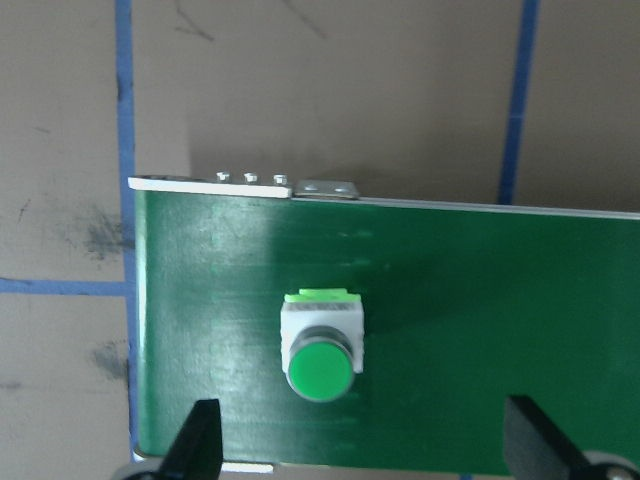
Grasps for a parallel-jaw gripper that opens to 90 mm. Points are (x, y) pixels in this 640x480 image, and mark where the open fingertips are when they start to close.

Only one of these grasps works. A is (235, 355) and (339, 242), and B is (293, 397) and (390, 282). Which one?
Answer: B

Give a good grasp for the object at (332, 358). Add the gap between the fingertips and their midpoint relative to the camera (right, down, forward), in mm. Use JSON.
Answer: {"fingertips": [[261, 334], [382, 333]], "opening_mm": 61, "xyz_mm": [-2, 49, 233]}

